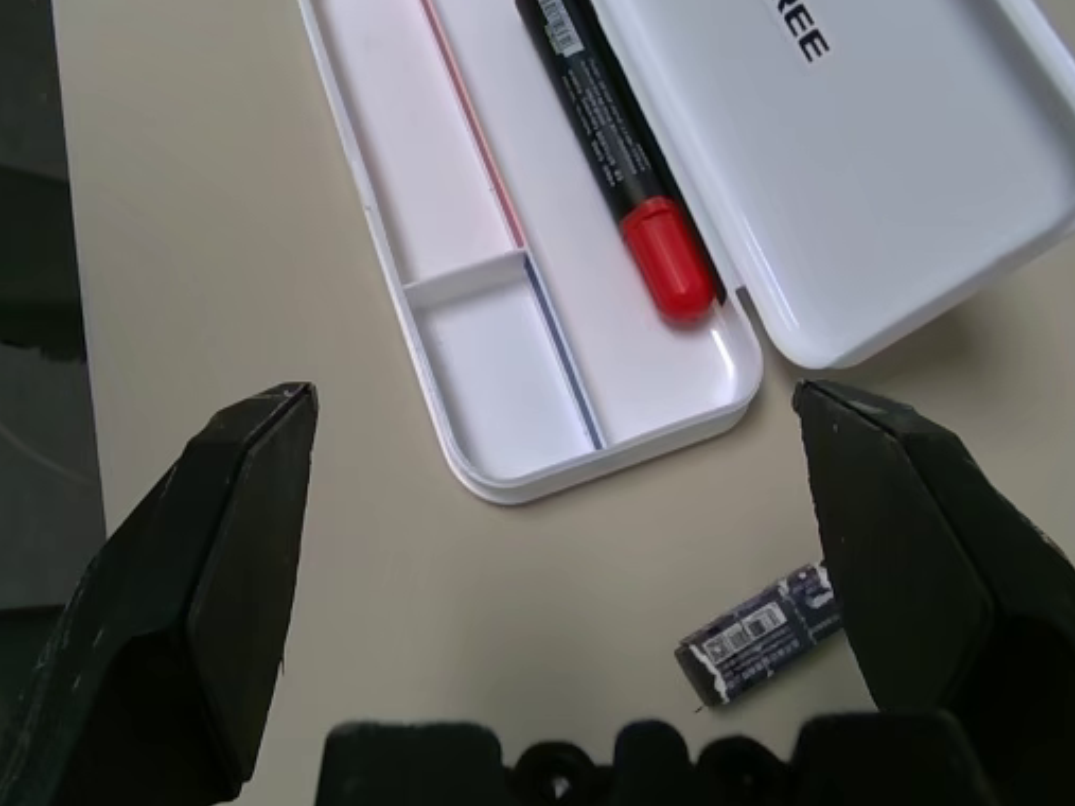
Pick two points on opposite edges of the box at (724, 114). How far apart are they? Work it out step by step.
True size ~ 16.5 cm
Edges: (372, 230), (1037, 13)
Apparent size = sqrt((1037 - 372)**2 + (230 - 13)**2) = 700 px
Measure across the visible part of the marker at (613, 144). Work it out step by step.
True size ~ 1.6 cm
Edges: (585, 158), (637, 133)
Apparent size = sqrt((637 - 585)**2 + (158 - 133)**2) = 58 px
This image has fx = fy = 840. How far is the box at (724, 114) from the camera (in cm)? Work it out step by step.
Distance = focal length * true size / apparent size = 840 * 16.5 / 700 = 19.8 cm
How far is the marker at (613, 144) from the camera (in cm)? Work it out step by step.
Distance = focal length * true size / apparent size = 840 * 1.6 / 58 = 23.2 cm
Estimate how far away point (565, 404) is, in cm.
22.6
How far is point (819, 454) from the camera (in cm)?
11.3
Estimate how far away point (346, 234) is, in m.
0.249
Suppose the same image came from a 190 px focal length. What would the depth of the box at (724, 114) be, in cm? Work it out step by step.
Distance = focal length * true size / apparent size = 190 * 16.5 / 700 = 4.5 cm
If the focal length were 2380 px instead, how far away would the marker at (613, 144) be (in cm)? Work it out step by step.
Distance = focal length * true size / apparent size = 2380 * 1.6 / 58 = 65.7 cm
